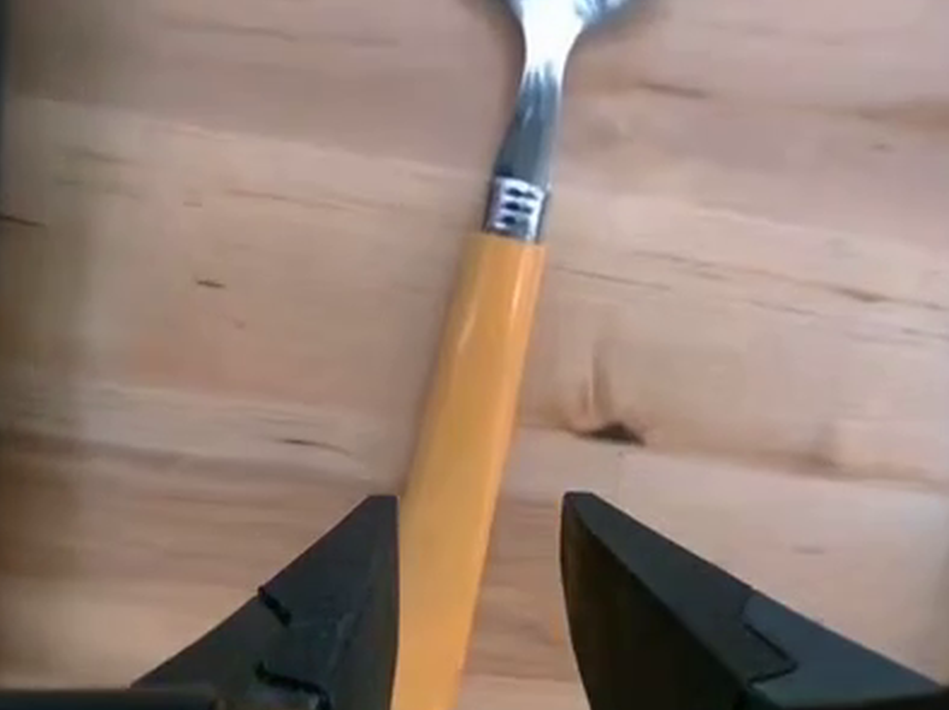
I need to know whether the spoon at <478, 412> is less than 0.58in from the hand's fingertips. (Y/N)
N
